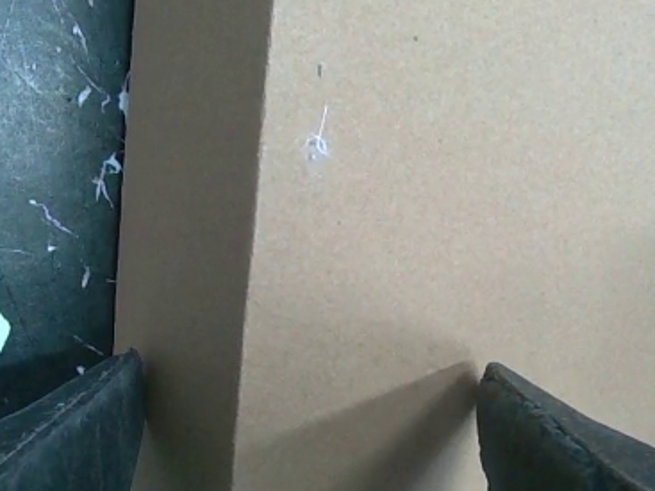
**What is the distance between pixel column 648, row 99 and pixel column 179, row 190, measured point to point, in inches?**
4.7 in

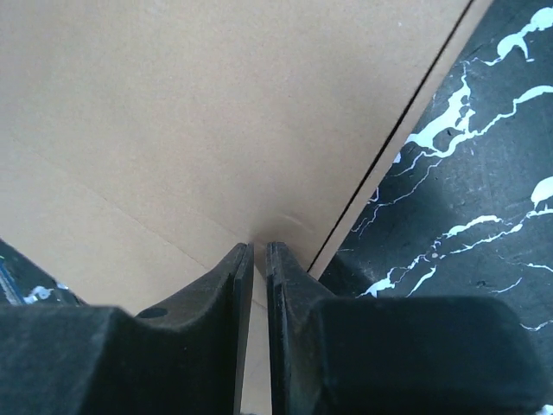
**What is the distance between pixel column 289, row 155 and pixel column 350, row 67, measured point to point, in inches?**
1.6 in

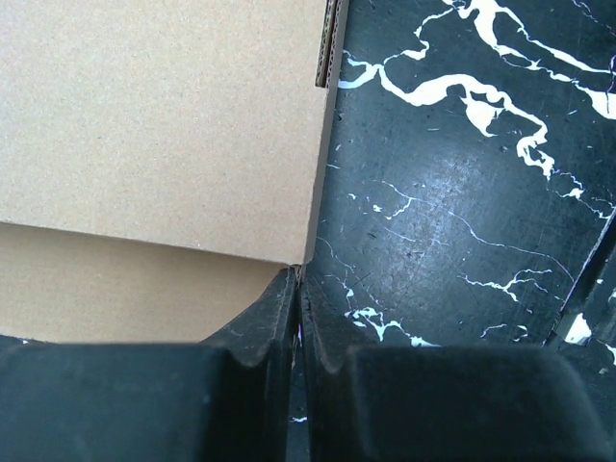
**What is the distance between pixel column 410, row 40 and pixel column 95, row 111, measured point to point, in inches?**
5.9 in

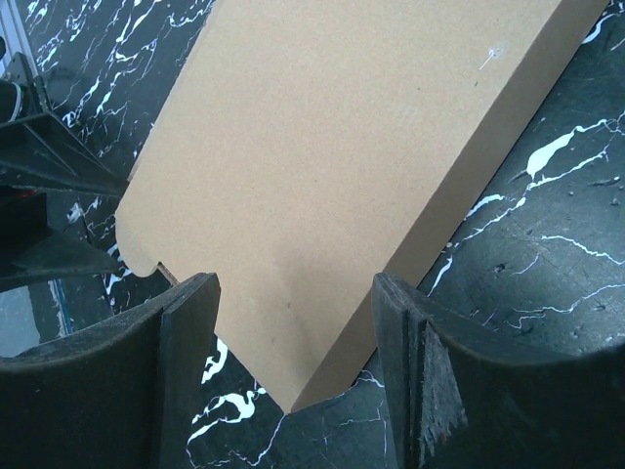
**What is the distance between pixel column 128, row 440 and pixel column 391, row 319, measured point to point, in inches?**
3.0 in

